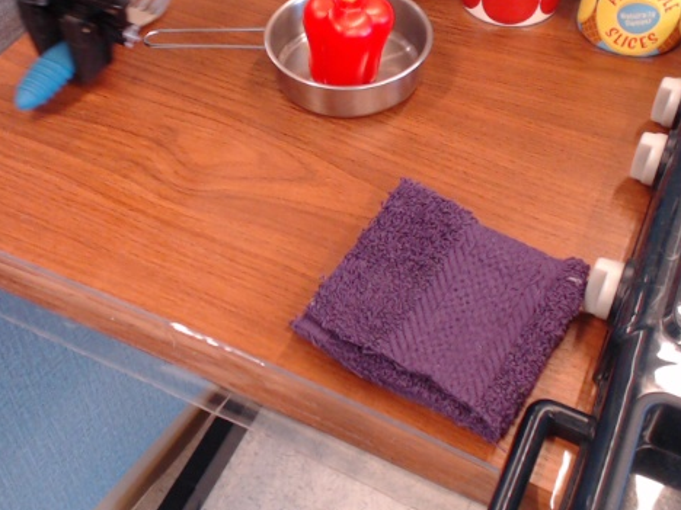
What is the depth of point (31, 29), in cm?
52.9
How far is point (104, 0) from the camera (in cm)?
48.5
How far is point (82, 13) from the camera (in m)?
0.500
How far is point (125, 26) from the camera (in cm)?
49.7
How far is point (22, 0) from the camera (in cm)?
51.4
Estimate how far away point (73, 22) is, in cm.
49.9
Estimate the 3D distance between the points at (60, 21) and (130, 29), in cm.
6.8
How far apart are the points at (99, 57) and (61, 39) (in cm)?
3.3
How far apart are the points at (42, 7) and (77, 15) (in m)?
0.037
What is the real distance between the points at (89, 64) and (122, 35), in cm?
3.7
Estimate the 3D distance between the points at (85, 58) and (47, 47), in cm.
3.9
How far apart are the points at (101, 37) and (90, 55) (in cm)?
1.3
